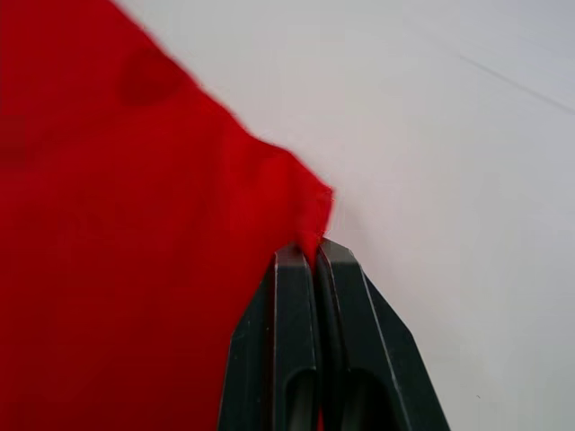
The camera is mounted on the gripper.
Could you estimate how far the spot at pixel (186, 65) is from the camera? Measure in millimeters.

183 millimeters

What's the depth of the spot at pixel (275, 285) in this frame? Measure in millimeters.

68 millimeters

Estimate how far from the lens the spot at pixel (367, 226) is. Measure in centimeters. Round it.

13 centimeters

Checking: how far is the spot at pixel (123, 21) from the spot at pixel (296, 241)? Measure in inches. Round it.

8 inches

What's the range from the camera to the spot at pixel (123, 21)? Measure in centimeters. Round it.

20 centimeters

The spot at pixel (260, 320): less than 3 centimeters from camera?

No

